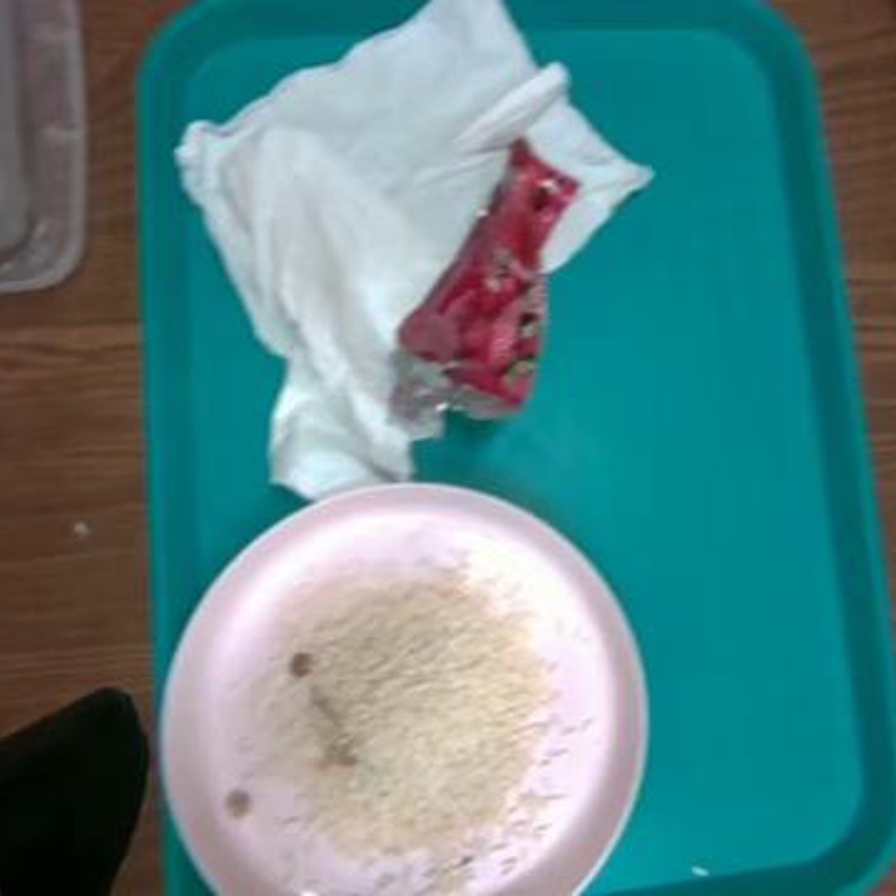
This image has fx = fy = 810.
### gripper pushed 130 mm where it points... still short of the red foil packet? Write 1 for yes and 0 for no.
1

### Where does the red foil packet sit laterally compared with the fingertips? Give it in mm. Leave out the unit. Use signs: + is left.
24

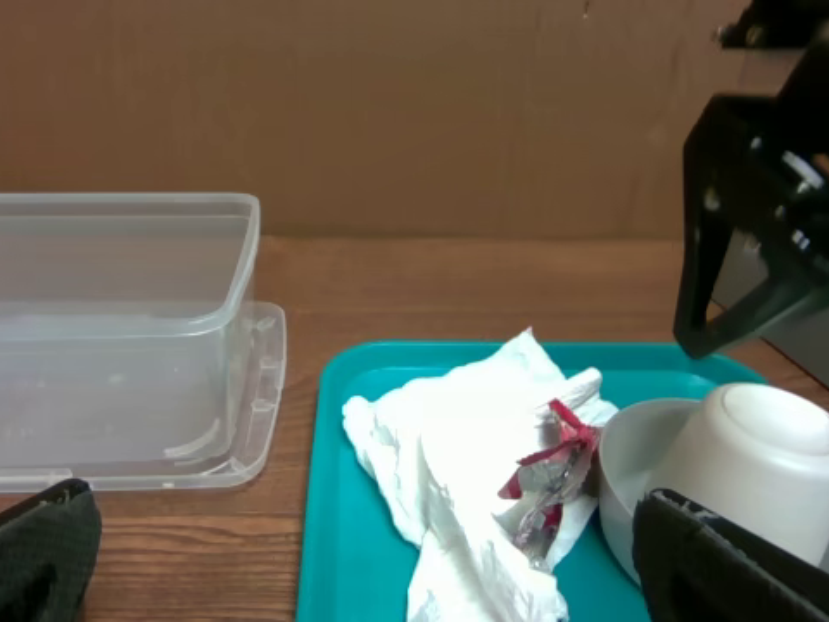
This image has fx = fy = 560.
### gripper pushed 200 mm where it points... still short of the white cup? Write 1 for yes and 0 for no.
0

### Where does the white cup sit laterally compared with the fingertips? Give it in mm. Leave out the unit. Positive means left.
-152

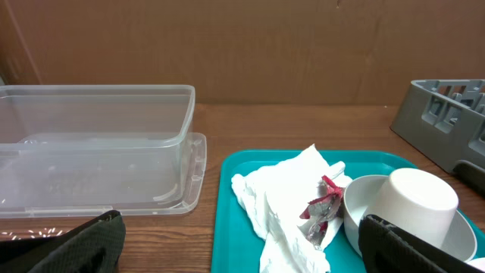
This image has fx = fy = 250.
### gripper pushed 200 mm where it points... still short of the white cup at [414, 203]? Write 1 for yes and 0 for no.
0

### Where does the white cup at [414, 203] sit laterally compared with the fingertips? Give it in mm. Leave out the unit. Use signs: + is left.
-151

